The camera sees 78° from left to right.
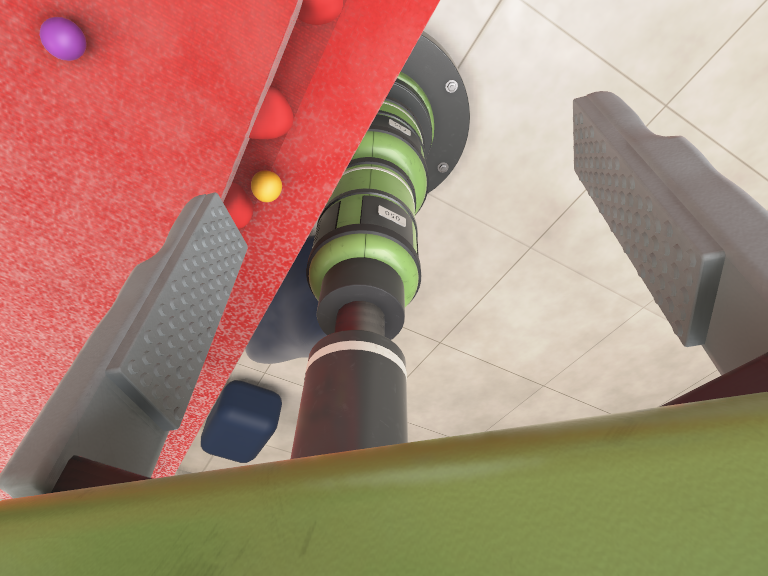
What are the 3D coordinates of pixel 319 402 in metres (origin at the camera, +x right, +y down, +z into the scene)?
(-0.061, 0.108, 0.448)

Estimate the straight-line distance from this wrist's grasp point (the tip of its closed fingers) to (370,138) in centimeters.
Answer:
68.1

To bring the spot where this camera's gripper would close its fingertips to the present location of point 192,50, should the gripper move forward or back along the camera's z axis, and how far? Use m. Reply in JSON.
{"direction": "forward", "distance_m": 0.188}

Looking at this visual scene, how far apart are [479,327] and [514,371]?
0.868 ft

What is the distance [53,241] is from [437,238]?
987 millimetres

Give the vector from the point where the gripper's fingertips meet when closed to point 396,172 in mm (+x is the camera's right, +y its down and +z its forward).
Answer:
(18, -155, 626)

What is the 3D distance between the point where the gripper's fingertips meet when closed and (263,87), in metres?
0.251

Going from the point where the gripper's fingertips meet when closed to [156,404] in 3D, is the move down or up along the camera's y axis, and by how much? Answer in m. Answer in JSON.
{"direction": "down", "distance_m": 0.057}

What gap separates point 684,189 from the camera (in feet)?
0.280

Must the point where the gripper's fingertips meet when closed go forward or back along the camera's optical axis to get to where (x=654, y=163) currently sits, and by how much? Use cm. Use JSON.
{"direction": "back", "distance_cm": 4.9}

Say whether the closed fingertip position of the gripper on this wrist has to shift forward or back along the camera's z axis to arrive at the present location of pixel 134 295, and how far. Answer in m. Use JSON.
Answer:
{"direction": "back", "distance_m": 0.032}

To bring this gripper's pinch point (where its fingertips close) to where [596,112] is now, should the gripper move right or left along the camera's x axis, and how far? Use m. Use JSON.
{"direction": "right", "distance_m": 0.050}

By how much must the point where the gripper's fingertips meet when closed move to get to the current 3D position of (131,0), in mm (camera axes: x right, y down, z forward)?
(-168, -156, 169)

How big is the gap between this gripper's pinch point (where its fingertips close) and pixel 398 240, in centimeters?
47.8

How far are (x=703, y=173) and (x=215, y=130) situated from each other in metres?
0.353

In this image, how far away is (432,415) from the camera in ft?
6.088

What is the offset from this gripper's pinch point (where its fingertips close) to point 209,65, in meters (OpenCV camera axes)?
(-0.126, -0.126, 0.194)

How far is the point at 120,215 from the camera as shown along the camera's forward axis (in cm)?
42.0

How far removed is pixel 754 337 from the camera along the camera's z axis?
0.230ft

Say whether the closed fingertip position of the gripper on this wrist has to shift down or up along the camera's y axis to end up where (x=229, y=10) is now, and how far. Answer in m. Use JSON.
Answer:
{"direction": "up", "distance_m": 0.151}
